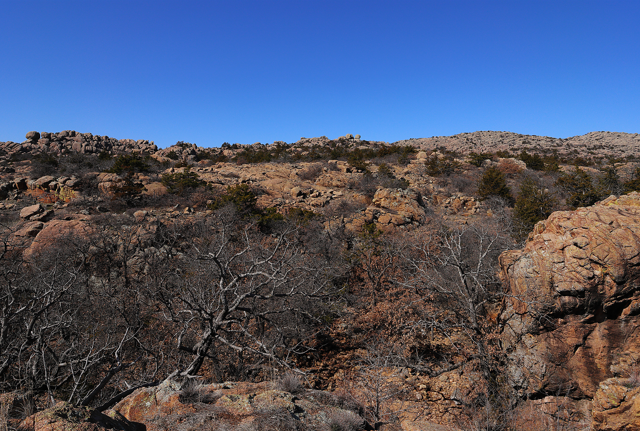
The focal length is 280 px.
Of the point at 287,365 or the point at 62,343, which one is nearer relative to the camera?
the point at 287,365

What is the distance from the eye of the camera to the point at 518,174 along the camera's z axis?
25570mm

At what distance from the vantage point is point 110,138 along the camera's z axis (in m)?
56.2

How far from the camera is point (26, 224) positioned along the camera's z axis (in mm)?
13809

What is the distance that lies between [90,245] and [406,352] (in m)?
13.5

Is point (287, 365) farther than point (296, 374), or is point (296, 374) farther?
point (296, 374)

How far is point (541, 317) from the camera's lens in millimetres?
6177

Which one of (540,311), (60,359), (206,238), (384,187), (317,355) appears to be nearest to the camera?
(60,359)

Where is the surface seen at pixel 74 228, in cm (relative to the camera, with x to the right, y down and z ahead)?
(-1181, 61, 1306)

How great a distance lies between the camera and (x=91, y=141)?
165ft

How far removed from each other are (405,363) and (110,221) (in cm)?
1575

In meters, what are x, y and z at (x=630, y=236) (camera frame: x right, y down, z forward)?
(6.07, 0.42, 5.52)

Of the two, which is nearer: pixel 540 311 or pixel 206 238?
pixel 540 311

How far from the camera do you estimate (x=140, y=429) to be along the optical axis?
10.7ft

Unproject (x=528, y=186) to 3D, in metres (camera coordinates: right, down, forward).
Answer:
(12.55, -1.76, 16.91)

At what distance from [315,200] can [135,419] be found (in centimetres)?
1607

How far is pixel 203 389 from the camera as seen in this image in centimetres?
429

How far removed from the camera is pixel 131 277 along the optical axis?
11.6m

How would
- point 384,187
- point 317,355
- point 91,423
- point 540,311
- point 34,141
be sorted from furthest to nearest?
point 34,141, point 384,187, point 317,355, point 540,311, point 91,423

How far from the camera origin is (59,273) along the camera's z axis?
9451 mm

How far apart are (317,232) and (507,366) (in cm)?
937

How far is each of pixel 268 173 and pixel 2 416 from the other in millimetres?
22874

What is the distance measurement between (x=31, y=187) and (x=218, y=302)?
2193 centimetres
